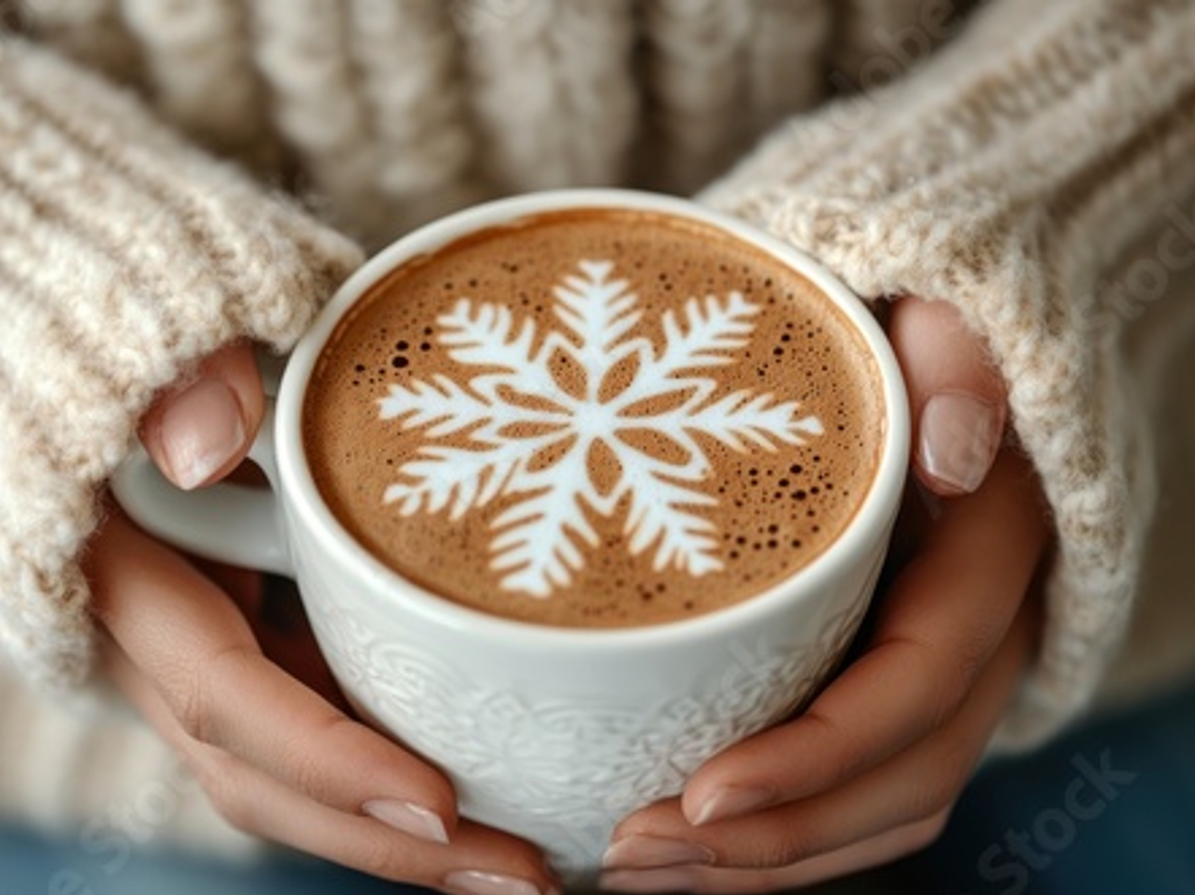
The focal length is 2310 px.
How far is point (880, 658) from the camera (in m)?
0.380
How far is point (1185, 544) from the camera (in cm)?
48.6
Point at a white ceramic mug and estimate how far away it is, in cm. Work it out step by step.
Location: (525, 677)
Opposite edges: (120, 498), (834, 666)
Apparent span = sqrt((834 - 120)^2 + (666 - 498)^2) = 733 px
Physical span: about 10.9 cm
Depth = focal length * physical span / apparent span = 2310 * 10.9 / 733 = 34.4 cm
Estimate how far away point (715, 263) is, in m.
0.381
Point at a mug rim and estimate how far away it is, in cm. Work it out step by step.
Location: (566, 634)
Opposite edges: (279, 423), (907, 444)
Apparent span = sqrt((907 - 279)^2 + (444 - 423)^2) = 628 px
Physical span: about 9.4 cm
Depth = focal length * physical span / apparent span = 2310 * 9.4 / 628 = 34.6 cm
